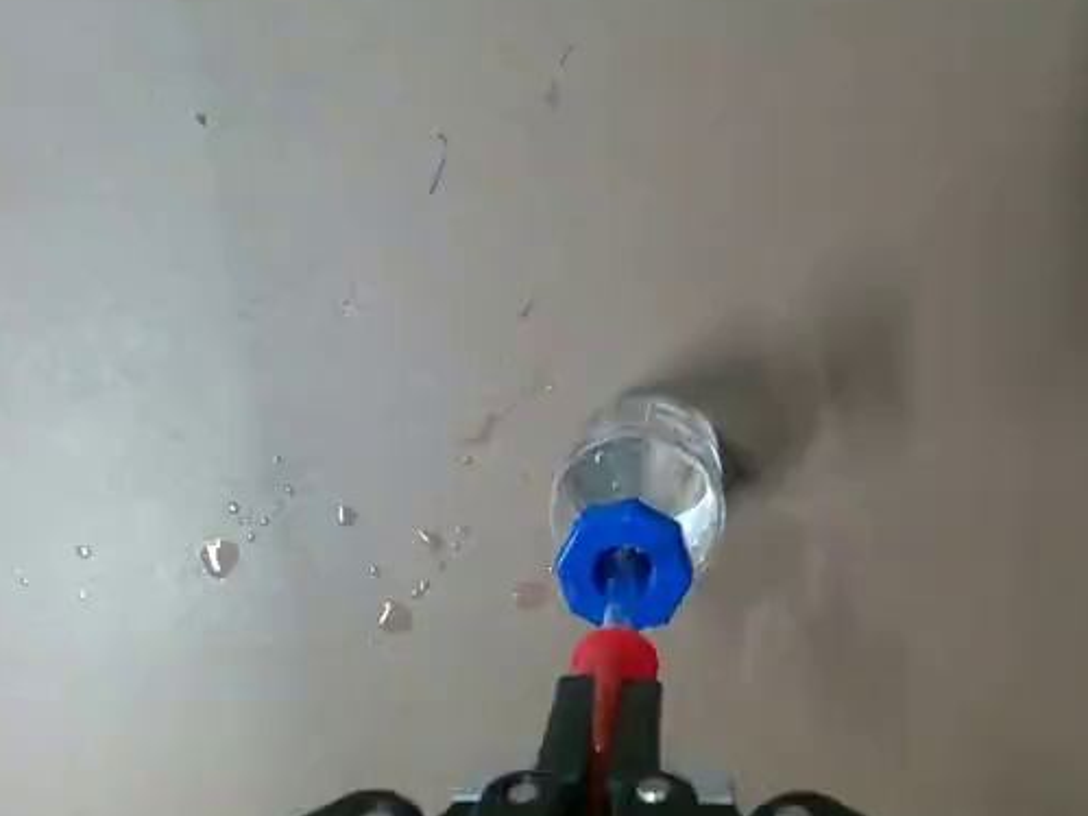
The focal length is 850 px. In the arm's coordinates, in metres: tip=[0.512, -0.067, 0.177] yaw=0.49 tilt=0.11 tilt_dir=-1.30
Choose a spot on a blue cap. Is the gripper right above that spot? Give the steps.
Blue cap: at (618, 564)
Where the gripper would land: (634, 568)
Error right in the picture ≈ -0.005 m
Error up in the picture ≈ 0.001 m
Picture right, in the arm's axes = (cos(yaw), sin(yaw)) = (cos(0.49), sin(0.49)) = (0.882, 0.471)
Picture up, in the arm's axes = (-sin(yaw), cos(yaw)) = (-0.471, 0.882)
Move = error right * picture right + error up * picture up = -0.005 * (0.882, 0.471) + 0.001 * (-0.471, 0.882) = (-0.005, -0.001) m
Goal = tip + move = (0.512, -0.067) + (-0.005, -0.001) = (0.507, -0.068) m
Length of the move = sqrt((-0.005)^2 + (-0.001)^2) = 0.005 m
Lined up (within 0.02 m)? 0.005 < 0.02, so yes
